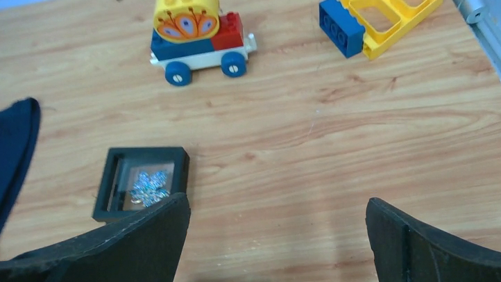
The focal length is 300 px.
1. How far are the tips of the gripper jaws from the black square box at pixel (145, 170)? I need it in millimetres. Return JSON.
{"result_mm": 185}
